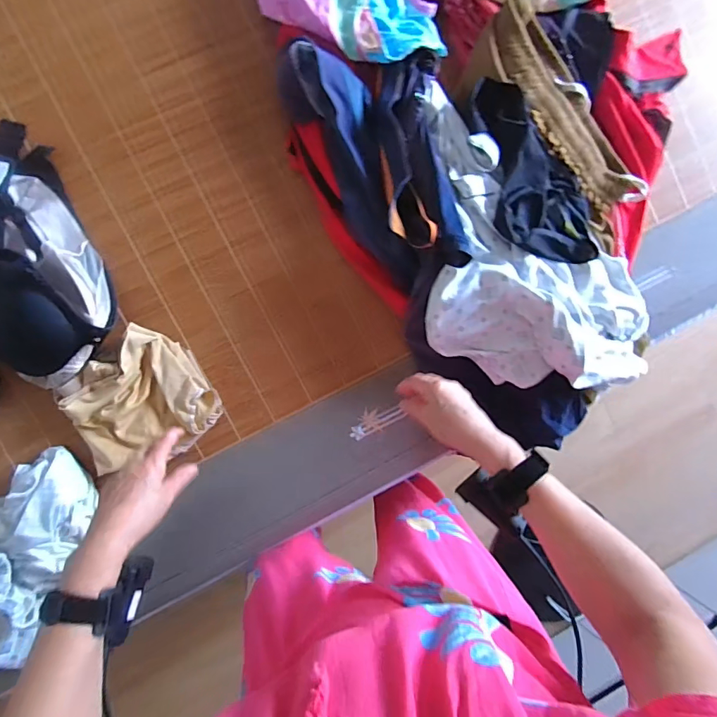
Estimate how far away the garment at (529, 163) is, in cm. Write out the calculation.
Endpoints: (507, 82), (553, 261)
Physical size ≈ 26.0 cm
Size in pixels = √((553 - 507)² + (261 - 82)²) = 185 px
Focal length ≈ 440 px
Depth = focal length × physical size / size in pixels = 440 × 26.0 / 185 = 61.8 cm
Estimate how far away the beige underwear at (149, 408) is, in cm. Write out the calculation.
Endpoints: (81, 436), (197, 361)
Physical size ≈ 19.9 cm
Size in pixels = √((197 - 81)² + (436 - 361)²) = 138 px
Depth = focal length × physical size / size in pixels = 440 × 19.9 / 138 = 63.4 cm
